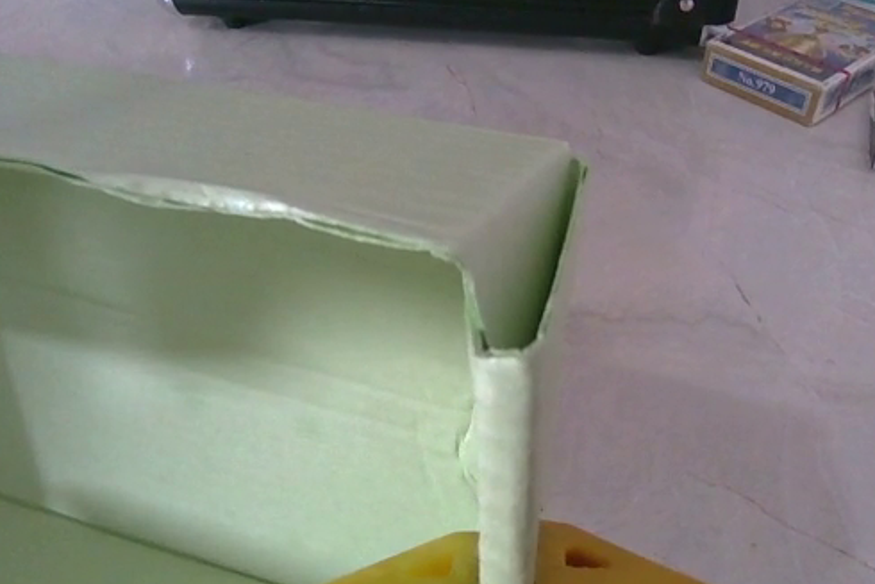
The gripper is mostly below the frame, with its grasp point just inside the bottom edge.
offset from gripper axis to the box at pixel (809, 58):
Right 13.5 centimeters; up 3.4 centimeters.
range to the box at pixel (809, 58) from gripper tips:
28.9 centimeters.
